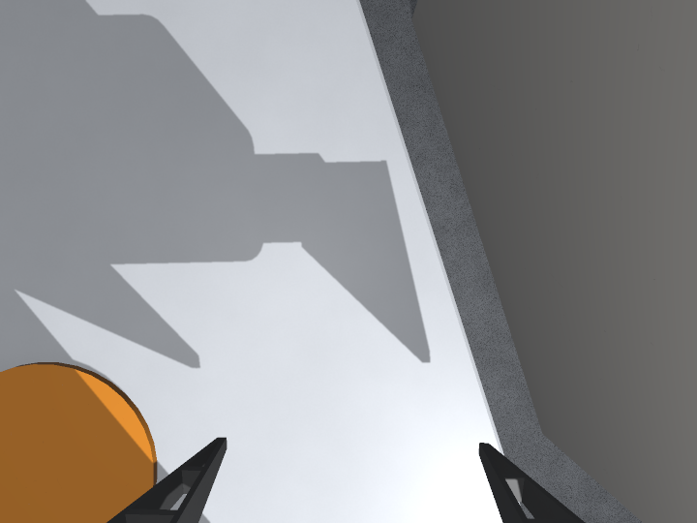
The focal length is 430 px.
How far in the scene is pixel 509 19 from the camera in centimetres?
63.4

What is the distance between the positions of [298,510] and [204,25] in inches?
9.12

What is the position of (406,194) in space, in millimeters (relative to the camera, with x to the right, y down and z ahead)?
(27, -32, 201)

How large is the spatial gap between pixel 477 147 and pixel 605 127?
15.91 inches

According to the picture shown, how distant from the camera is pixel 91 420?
19.5cm

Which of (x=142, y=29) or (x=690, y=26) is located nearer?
(x=142, y=29)

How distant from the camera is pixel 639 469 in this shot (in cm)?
67.9

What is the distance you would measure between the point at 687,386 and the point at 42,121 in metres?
0.669

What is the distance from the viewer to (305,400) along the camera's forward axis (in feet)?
0.661

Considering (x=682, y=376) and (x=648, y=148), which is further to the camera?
(x=682, y=376)

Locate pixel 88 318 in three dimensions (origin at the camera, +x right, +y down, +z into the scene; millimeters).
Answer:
(-121, 26, 199)

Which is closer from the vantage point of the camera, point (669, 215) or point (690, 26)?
point (690, 26)

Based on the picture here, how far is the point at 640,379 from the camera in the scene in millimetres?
600

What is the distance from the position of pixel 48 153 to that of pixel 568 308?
762 millimetres

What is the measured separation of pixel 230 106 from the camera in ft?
0.650

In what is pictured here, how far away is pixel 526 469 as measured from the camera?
1079 millimetres

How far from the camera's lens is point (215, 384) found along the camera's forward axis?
200 millimetres

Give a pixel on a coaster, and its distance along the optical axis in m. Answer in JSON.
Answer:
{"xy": [70, 446], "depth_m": 0.195}
